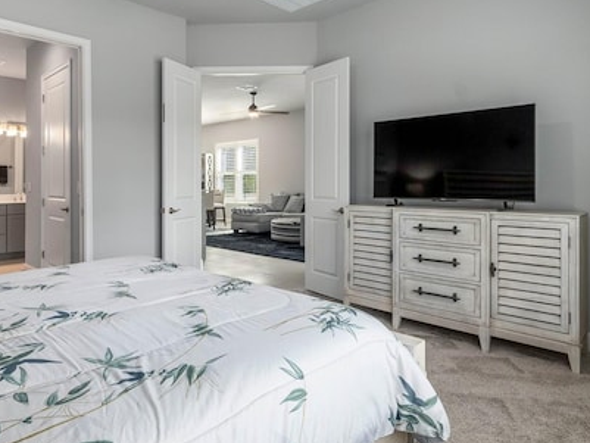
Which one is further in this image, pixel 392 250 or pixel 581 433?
pixel 392 250

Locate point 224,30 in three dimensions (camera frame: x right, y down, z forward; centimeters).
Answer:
(-75, -200, 438)

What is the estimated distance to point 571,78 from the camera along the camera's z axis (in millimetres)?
3230

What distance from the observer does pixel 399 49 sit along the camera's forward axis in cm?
400

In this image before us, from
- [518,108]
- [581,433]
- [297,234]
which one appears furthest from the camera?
[297,234]

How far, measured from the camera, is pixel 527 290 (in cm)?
300

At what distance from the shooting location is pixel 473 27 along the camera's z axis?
3600mm

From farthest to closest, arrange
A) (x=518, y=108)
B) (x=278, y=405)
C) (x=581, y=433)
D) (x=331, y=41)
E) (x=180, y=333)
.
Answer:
(x=331, y=41) > (x=518, y=108) > (x=581, y=433) > (x=180, y=333) > (x=278, y=405)

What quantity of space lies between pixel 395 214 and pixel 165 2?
275 centimetres

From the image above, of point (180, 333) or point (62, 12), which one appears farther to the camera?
point (62, 12)

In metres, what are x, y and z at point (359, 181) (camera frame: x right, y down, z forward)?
(0.59, -0.39, 4.31)

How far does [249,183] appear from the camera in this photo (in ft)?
36.9

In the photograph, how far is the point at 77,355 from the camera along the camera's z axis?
1.12 metres

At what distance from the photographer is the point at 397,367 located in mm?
1495

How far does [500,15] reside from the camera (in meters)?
3.47

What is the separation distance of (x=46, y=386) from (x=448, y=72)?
3694mm

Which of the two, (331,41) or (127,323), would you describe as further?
(331,41)

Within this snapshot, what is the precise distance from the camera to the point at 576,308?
2836 millimetres

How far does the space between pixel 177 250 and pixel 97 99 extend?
155 centimetres

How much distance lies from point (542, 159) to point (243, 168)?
8565mm

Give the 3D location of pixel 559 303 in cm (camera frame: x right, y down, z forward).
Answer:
(155, 48, 289)

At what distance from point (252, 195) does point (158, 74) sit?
7.27 m

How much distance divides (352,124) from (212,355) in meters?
3.56
